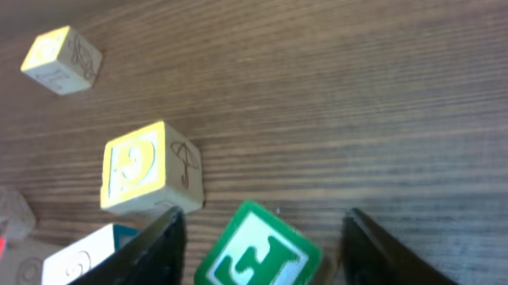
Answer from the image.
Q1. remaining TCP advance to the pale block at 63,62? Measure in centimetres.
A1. Approximately 11.6 centimetres.

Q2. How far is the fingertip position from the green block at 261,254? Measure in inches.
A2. Roughly 0.3 inches.

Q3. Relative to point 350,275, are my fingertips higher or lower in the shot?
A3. The fingertips are higher in the shot.

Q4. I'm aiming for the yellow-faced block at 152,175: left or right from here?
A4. Confirmed: left.

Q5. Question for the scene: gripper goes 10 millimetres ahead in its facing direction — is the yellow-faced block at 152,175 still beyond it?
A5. Yep.

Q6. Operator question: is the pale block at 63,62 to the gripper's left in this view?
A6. Yep.

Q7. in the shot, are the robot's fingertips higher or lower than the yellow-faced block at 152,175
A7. In the shot, the robot's fingertips appear lower than the yellow-faced block at 152,175.

